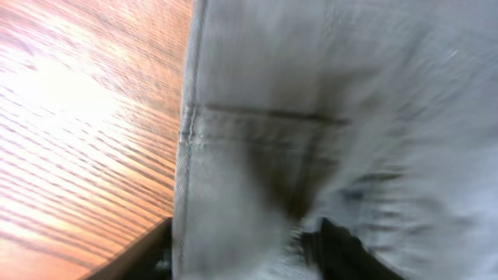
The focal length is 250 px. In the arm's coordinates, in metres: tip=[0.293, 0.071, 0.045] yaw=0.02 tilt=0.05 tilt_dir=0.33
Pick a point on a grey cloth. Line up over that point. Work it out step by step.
Grey cloth: at (339, 128)
Going straight down, the gripper lands at: (243, 159)
Offset right in the image ≈ 0.052 m
Offset up in the image ≈ 0.019 m
Image right, in the arm's axes = (cos(yaw), sin(yaw)) = (cos(0.02), sin(0.02)) = (1.000, 0.020)
Image up, in the arm's axes = (-sin(yaw), cos(yaw)) = (-0.020, 1.000)
Move = offset right · image right + offset up · image up = 0.052 · (1.000, 0.020) + 0.019 · (-0.020, 1.000) = (0.052, 0.020) m
Goal = tip + move = (0.293, 0.071) + (0.052, 0.020) = (0.345, 0.091) m
Length of the move = √(0.052² + 0.020²) = 0.056 m
Already lined up (within 0.02 m)? 0.056 ≥ 0.02, so no
